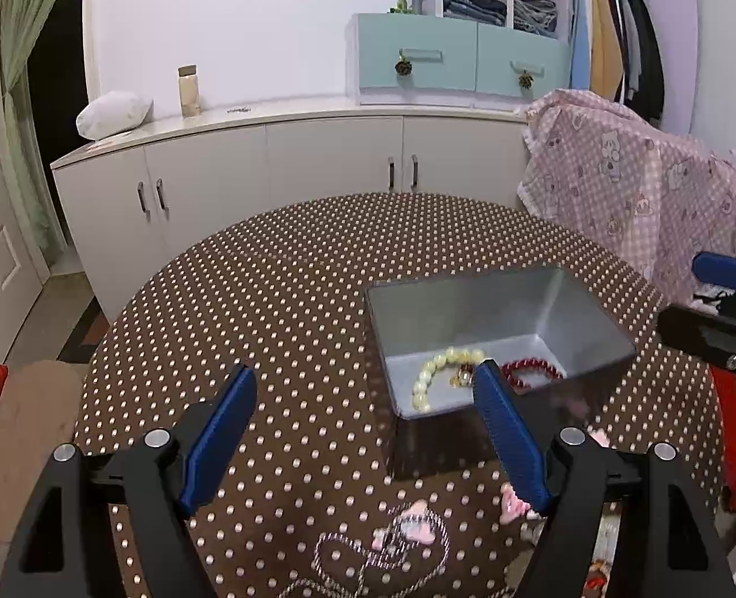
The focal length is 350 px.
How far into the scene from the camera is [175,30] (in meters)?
0.911

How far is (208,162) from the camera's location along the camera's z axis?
0.863 metres

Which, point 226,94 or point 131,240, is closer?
point 131,240

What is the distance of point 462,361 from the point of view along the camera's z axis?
0.745ft

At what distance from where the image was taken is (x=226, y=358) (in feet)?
0.792

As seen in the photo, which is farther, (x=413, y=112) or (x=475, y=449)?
(x=413, y=112)

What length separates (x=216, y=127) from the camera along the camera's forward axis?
2.667 ft

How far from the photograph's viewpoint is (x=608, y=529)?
4.91 inches

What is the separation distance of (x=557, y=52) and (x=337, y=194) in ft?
2.938

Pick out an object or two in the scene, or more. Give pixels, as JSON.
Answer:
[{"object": "silver chain necklace", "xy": [363, 585]}]

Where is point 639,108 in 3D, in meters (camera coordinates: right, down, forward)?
(1.023, -0.684, 0.875)

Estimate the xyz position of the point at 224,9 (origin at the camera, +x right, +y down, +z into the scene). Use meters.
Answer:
(-0.541, -1.072, 0.904)

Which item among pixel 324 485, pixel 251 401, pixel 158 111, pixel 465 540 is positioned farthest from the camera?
pixel 158 111

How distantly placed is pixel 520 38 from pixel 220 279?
1130 millimetres

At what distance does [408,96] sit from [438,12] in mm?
299

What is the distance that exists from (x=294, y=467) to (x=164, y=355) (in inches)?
5.53

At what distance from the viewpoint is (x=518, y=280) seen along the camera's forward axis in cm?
22.0

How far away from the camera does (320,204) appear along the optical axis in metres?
0.461
